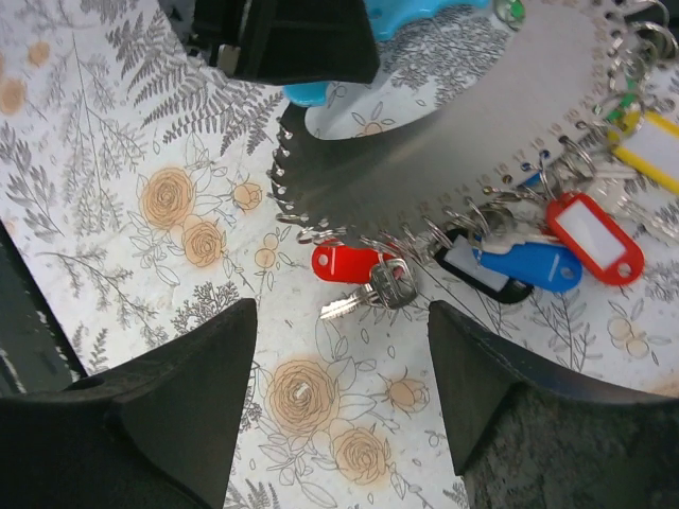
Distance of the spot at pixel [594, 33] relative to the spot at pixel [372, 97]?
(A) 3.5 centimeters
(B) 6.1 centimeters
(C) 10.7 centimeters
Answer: C
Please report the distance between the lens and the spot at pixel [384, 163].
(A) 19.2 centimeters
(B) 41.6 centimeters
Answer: A
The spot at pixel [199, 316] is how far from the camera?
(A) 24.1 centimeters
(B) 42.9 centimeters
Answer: A
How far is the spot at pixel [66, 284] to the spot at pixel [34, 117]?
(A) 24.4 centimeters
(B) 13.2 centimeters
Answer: B
